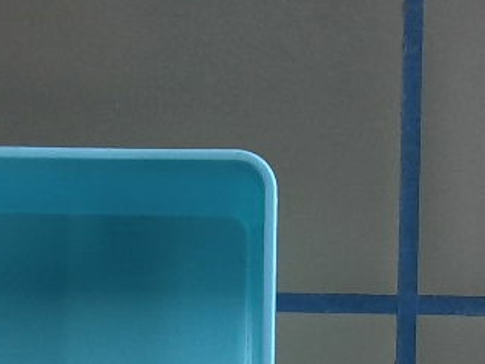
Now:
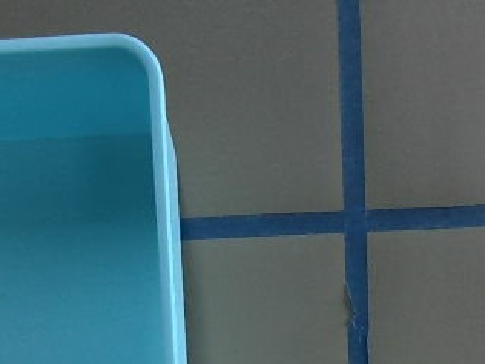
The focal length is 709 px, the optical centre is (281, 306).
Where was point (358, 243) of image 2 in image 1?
[408, 324]
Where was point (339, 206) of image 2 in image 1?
[394, 290]
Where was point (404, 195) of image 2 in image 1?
[451, 284]
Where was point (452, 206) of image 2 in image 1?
out of view
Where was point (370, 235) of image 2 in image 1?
[420, 318]
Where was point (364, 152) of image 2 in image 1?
[418, 245]
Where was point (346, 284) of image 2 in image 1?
[395, 360]
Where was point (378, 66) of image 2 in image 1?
[434, 171]
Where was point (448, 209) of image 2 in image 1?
out of view
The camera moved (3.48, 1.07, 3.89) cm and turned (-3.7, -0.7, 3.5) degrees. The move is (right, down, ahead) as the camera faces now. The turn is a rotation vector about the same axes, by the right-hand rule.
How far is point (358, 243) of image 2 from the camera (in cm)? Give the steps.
Same point in image 1: (408, 324)
Lens distortion: small
Without the rotation = (408, 324) rotated by (3.7, 0.7, -3.5) degrees = (417, 270)
Disparity in x = 417 - 358 = 59 px
Pixels from centre = 417 - 281 = 136 px
Depth = (focal length · move right - pixels from centre · move ahead) / disparity = (709 · 3.48 - 136 · 3.89) / 59 = (2467.32 - 529.04) / 59 = 1938.28 / 59 = 32.9 cm
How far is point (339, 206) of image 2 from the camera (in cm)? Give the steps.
Same point in image 1: (394, 290)
Lens distortion: small
Without the rotation = (394, 290) rotated by (3.7, 0.7, -3.5) degrees = (401, 237)
Disparity in x = 401 - 339 = 62 px
Pixels from centre = 401 - 281 = 120 px
Depth = (focal length · move right - pixels from centre · move ahead) / disparity = (709 · 3.48 - 120 · 3.89) / 62 = (2467.32 - 466.8) / 62 = 2000.52 / 62 = 32.3 cm
